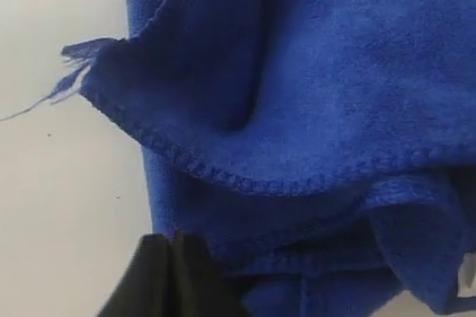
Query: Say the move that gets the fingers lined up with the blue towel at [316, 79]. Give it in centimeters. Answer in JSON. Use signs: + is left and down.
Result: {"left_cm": -5.2, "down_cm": -1.9}
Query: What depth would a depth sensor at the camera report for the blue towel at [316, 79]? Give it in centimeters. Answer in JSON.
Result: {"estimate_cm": 19.5}
